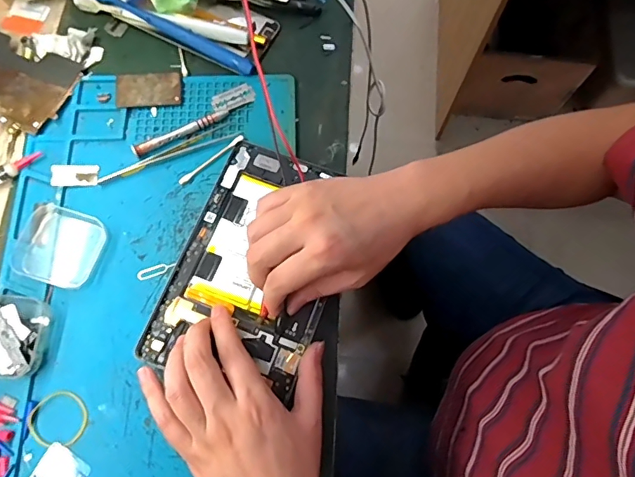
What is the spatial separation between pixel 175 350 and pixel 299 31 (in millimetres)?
334

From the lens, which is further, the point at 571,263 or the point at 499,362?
the point at 571,263

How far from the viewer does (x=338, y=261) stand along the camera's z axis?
1.034 feet

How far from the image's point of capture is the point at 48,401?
356 mm

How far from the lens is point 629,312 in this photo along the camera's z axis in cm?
28.3

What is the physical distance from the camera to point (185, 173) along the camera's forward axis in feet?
1.373

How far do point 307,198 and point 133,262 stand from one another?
0.170 metres

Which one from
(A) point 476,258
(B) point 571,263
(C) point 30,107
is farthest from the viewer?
(B) point 571,263

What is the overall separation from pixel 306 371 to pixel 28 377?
21.9cm

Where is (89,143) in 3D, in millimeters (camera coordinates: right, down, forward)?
(-212, -88, 426)

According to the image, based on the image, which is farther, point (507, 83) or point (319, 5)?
point (507, 83)

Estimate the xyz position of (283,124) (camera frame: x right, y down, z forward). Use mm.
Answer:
(-32, -108, 436)

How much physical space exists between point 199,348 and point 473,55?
3.474 ft

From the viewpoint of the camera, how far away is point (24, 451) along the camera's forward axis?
34.5cm

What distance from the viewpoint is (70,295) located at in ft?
1.250

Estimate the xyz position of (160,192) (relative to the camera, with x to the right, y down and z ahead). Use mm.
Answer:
(-141, -41, 413)

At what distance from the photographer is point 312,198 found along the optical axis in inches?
12.99

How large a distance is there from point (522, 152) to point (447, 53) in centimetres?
102.0

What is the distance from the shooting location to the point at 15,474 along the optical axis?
0.341 metres

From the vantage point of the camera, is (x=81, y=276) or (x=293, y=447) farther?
(x=81, y=276)

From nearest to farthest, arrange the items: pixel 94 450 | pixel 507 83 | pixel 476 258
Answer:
pixel 94 450 < pixel 476 258 < pixel 507 83

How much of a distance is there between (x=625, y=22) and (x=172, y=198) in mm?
1276

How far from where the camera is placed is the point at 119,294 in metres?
0.385
